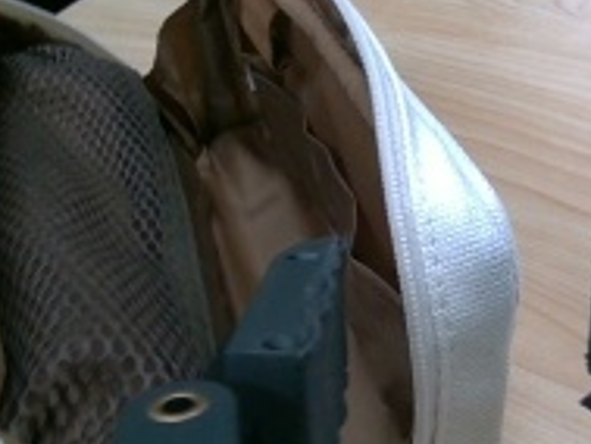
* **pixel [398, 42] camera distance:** 33.4 cm
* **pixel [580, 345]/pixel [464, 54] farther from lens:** pixel [464, 54]
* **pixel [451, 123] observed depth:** 27.5 cm
